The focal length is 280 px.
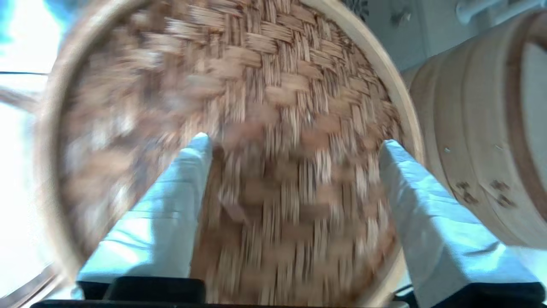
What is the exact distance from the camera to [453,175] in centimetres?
28.5

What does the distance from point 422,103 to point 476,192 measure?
0.112 metres

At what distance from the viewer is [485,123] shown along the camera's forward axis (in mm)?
251

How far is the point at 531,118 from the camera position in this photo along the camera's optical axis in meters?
0.233

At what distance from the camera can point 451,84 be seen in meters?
0.289

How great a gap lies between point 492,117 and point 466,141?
30 millimetres

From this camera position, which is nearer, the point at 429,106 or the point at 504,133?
the point at 504,133

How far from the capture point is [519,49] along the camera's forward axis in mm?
257

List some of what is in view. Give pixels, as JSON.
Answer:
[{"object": "lid", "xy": [277, 107]}]

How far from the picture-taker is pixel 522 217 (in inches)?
10.06

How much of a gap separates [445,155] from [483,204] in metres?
0.060

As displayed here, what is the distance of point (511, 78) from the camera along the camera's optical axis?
24.8 centimetres

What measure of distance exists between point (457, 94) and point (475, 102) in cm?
2.3

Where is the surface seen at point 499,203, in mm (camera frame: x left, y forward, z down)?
(-216, 262, 44)

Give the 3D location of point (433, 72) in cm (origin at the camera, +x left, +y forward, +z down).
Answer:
(-18.6, 32.2, -9.9)

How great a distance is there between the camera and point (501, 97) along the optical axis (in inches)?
9.72
